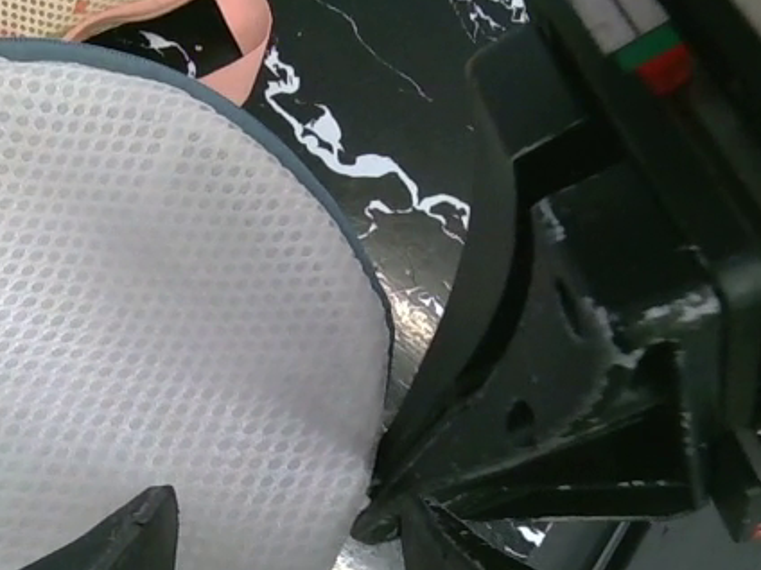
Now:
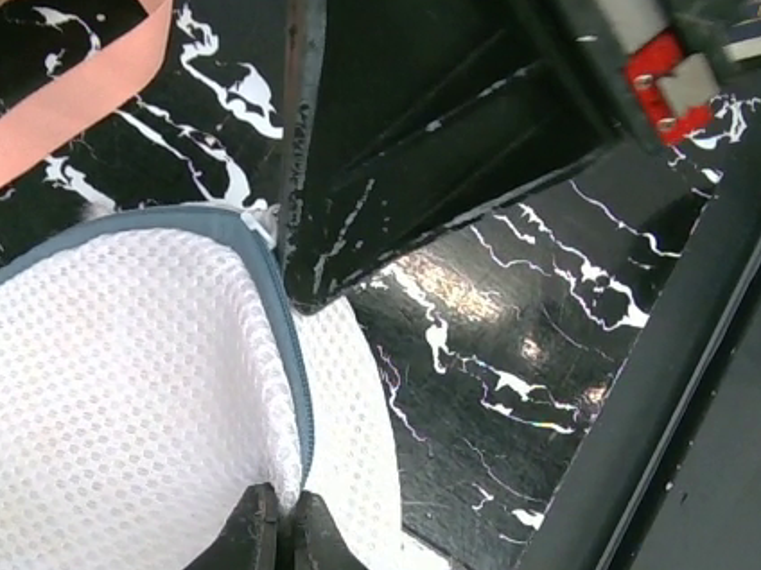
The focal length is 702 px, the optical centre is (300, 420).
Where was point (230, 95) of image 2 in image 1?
[305, 131]
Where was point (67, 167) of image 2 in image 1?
hidden
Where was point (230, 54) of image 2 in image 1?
[309, 95]
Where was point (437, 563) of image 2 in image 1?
hidden
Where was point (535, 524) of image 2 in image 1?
[536, 541]
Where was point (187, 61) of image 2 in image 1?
[270, 96]
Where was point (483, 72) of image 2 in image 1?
moved
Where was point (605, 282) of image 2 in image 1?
hidden
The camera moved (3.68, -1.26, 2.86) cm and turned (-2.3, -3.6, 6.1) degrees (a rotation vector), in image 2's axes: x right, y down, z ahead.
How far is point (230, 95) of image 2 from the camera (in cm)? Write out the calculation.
In image 1: (305, 131)
Lens distortion: small
Without the rotation = (305, 131) rotated by (2.3, 3.6, -6.1) degrees = (317, 96)
Disparity in x = 317 - 230 = 87 px
Pixels from centre = 317 - 300 = 17 px
Depth = (focal length * move right - pixels from centre * move ahead) / disparity = (702 * 3.68 - 17 * 2.86) / 87 = (2583.36 - 48.62) / 87 = 2534.74 / 87 = 29.1 cm
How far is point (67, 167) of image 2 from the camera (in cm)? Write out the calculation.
In image 1: hidden, so can't triangulate
Depth by eye ~ 27.5 cm
